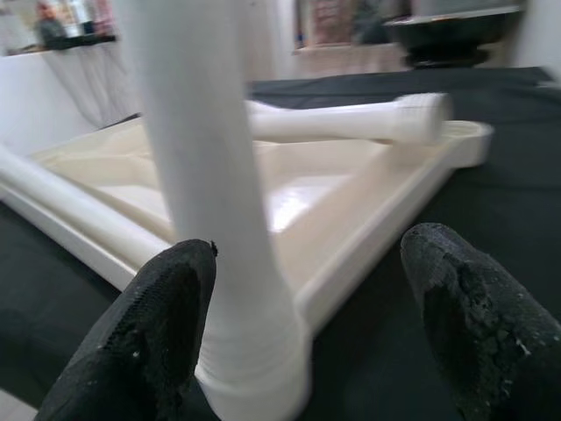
please estimate depth for the point at (200, 211)
Answer:
about 12.4 cm
How far back from the point at (181, 300) is the point at (389, 148) along the optical axis?
Answer:
about 23.0 cm
What depth does the camera see the point at (490, 408) at?
Answer:
about 6.3 cm
Tell me how far into the scene the point at (425, 250) sits, measured from the camera.
Answer:
about 8.6 cm
camera to the point at (485, 348) distance pls
Answer:
about 6.4 cm
Tell me the distance from the viewpoint to the point at (171, 366).
Answer:
about 6.9 cm
What's the distance between the point at (485, 348) and the point at (181, 300)?
Answer:
about 6.0 cm
